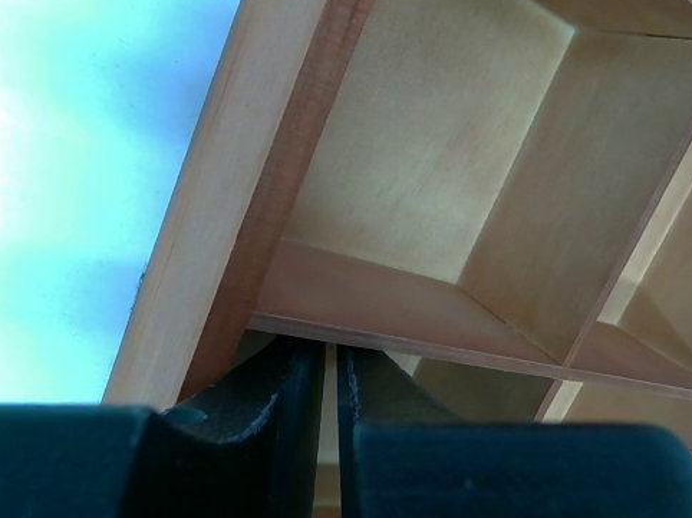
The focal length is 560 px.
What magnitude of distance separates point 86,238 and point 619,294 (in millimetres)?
177

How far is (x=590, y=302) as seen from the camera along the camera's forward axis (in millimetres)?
132

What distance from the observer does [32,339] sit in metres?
0.13

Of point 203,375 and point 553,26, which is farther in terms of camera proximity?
point 553,26

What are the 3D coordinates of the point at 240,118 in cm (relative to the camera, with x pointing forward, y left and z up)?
(9.6, 1.8, 2.4)

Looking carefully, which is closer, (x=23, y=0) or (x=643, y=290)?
(x=23, y=0)

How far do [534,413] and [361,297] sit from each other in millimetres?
54

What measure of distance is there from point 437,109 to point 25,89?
9.3cm

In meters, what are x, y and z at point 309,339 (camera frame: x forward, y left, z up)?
(0.103, 0.007, -0.015)

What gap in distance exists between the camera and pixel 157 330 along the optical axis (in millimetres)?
109

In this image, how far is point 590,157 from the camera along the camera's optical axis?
14.0 cm

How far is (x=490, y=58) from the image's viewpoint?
0.471 feet

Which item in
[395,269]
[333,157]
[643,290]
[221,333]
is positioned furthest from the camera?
[643,290]

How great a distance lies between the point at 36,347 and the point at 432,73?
0.12 m

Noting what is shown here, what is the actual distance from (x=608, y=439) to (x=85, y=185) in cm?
11.6

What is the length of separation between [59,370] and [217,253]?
71mm

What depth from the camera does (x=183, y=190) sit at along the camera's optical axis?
0.388ft

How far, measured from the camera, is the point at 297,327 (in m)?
0.10

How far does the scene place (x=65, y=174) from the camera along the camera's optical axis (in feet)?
0.39

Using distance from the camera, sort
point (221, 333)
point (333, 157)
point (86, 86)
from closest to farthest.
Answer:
point (221, 333) → point (86, 86) → point (333, 157)

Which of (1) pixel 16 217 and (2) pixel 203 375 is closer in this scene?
(2) pixel 203 375

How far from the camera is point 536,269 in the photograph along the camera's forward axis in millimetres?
146

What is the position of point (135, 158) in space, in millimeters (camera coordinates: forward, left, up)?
(122, 46, 22)
